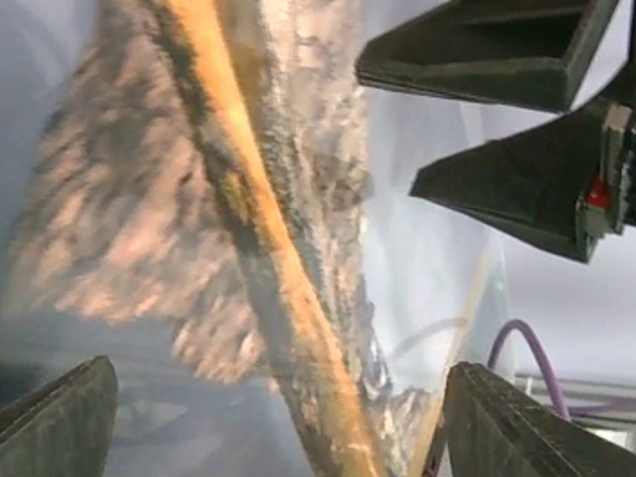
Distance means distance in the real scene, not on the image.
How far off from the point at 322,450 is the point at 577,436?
0.194 m

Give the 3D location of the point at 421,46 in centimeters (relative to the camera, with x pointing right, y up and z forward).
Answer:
(3.6, 6.6, 24.9)

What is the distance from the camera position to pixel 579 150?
316mm

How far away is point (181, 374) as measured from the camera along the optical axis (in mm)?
201

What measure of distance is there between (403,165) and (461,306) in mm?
133

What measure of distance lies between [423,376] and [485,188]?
0.391 feet

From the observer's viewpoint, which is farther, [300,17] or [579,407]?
[579,407]

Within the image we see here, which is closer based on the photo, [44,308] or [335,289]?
[44,308]

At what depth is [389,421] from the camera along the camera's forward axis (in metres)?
0.342

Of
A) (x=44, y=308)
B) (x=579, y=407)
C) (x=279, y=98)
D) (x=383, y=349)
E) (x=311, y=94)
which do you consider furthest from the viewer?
(x=579, y=407)

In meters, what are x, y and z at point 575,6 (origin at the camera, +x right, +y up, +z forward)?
(0.082, 0.073, 0.229)

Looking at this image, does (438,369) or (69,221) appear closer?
(69,221)

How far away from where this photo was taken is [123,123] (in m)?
0.180

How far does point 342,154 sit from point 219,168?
0.292 feet

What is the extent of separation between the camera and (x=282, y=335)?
0.252 metres

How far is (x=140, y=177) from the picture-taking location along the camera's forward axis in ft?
0.609

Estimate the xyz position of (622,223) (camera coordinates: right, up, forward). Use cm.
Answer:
(12.0, 0.6, 28.0)

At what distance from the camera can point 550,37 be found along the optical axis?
9.01 inches

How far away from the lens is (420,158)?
38.4cm

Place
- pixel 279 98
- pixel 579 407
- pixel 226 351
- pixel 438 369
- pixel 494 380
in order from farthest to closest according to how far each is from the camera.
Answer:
pixel 579 407, pixel 438 369, pixel 279 98, pixel 226 351, pixel 494 380

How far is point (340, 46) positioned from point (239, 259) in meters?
0.113

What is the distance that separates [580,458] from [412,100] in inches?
11.87

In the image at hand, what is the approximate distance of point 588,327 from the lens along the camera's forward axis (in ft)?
2.117
